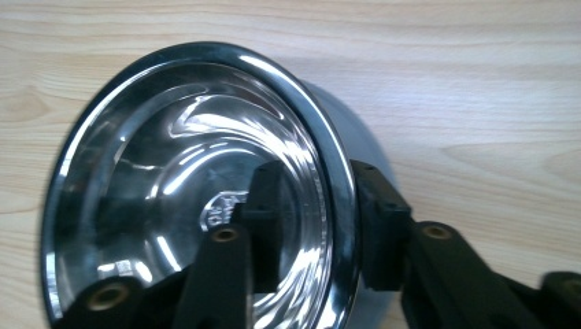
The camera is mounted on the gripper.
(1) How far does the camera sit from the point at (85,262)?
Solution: 12.0 cm
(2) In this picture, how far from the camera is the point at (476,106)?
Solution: 13.4 cm
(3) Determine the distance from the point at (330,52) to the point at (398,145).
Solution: 6.0 cm
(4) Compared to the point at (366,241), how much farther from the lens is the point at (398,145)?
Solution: 6.0 cm
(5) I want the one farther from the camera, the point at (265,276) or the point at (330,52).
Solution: the point at (330,52)
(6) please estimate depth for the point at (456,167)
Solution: 13.3 cm
